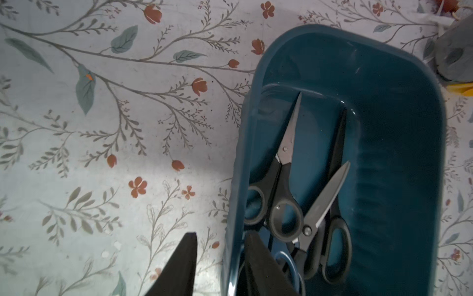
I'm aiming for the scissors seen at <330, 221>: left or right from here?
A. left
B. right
B
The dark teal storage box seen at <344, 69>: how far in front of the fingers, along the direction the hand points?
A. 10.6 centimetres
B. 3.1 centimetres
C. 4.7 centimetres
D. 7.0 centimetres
A
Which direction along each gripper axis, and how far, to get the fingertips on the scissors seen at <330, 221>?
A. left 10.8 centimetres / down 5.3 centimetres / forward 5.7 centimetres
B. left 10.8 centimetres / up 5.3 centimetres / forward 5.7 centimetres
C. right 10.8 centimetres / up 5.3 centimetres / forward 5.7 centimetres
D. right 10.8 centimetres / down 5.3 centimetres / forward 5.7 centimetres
D
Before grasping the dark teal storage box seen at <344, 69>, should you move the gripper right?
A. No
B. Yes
B
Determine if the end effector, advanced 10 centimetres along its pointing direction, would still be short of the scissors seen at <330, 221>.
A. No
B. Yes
A
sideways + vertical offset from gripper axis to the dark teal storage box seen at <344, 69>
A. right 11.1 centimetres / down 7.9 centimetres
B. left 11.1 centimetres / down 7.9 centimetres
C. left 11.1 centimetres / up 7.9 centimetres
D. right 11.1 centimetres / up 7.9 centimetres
D
